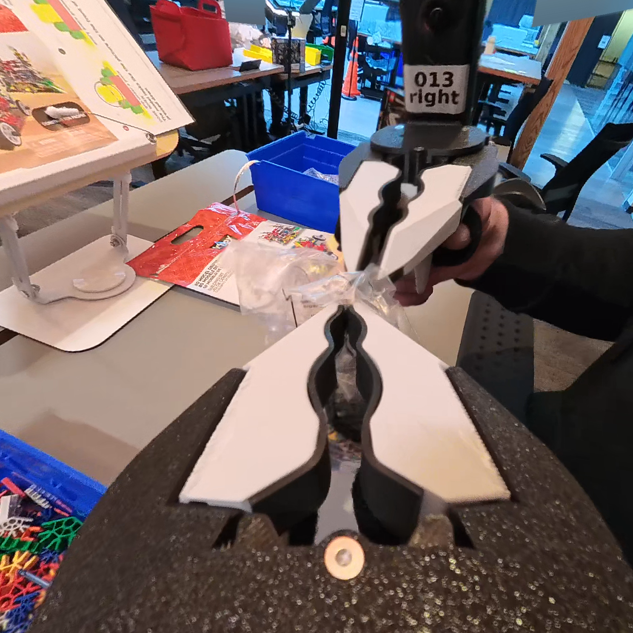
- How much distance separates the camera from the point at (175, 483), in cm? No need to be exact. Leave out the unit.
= 7
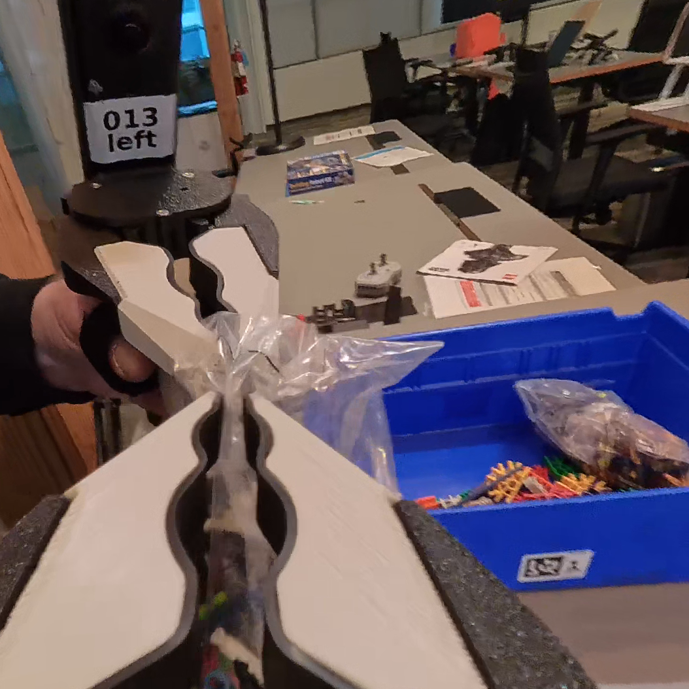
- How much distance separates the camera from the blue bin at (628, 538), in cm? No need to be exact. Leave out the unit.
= 34
